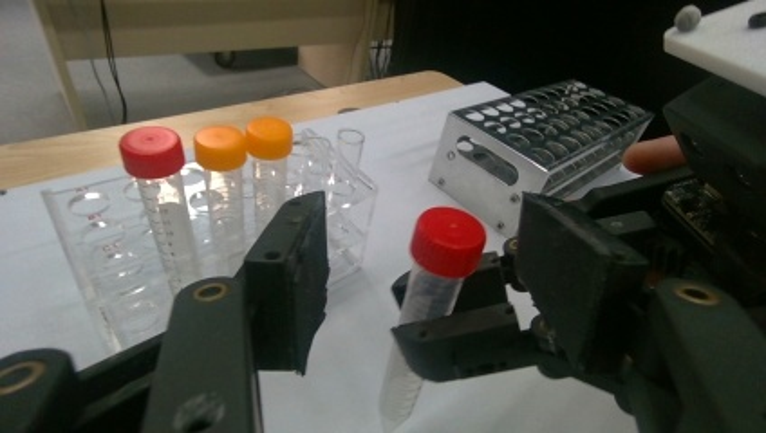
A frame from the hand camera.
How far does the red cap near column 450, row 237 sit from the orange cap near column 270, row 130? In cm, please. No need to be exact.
The actual distance between the orange cap near column 270, row 130 and the red cap near column 450, row 237 is close to 10 cm.

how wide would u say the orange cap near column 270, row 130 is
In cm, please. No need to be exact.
Edge to edge, the orange cap near column 270, row 130 spans 2 cm.

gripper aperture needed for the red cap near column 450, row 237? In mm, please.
In reality, the red cap near column 450, row 237 is 20 mm wide.

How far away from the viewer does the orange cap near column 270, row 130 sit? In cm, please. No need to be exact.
Relative to the camera, the orange cap near column 270, row 130 sits at a depth of 17 cm.

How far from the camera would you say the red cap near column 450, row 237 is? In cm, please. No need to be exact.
The depth of the red cap near column 450, row 237 is 11 cm.

